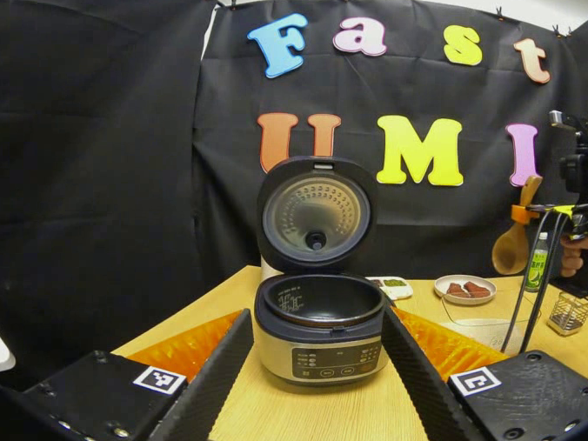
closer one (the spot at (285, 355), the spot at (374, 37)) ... The spot at (285, 355).
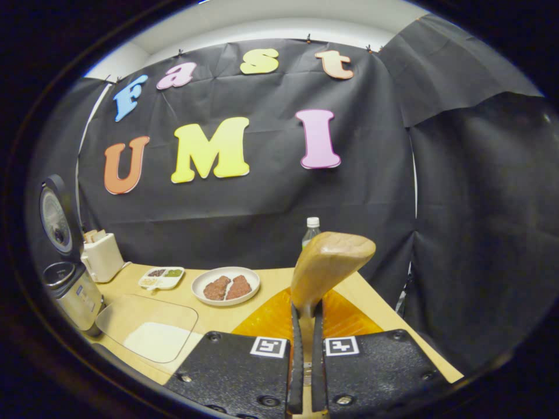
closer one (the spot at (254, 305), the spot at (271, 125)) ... The spot at (254, 305).
